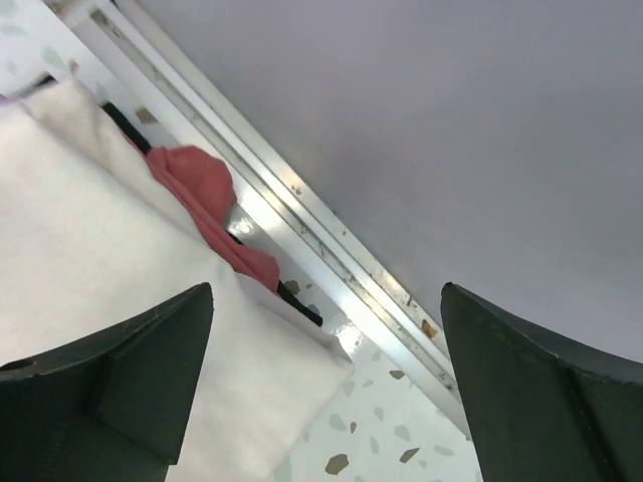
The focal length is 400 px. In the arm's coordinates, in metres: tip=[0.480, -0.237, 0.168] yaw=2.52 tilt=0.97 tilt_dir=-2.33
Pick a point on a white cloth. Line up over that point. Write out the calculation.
White cloth: at (92, 256)
Going straight down, the gripper lands at: (289, 285)
Offset right in the image: about -0.103 m
Offset up in the image: about 0.016 m
Image right, in the arm's axes = (cos(yaw), sin(yaw)) = (cos(2.52), sin(2.52)) = (-0.813, 0.582)
Image up, in the arm's axes = (-sin(yaw), cos(yaw)) = (-0.582, -0.813)
Move = offset right * image right + offset up * image up = -0.103 * (-0.813, 0.582) + 0.016 * (-0.582, -0.813) = (0.074, -0.073) m
New position = tip + move = (0.480, -0.237) + (0.074, -0.073) = (0.554, -0.310) m
Distance to move = sqrt(0.074^2 + (-0.073)^2) = 0.104 m
Lined up to begin with (within 0.02 m)? 0.104 >= 0.02, so no
